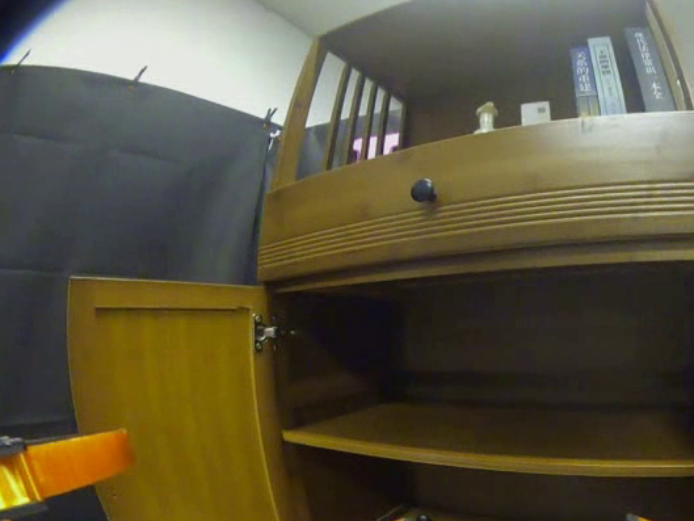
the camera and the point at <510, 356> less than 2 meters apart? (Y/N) Y
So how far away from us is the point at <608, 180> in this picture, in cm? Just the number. 36.0
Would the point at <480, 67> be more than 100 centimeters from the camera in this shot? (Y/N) N
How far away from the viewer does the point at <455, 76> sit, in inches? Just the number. 29.2
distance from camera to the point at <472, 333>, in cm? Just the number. 76.2
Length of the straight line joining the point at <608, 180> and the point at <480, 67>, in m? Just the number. 0.469
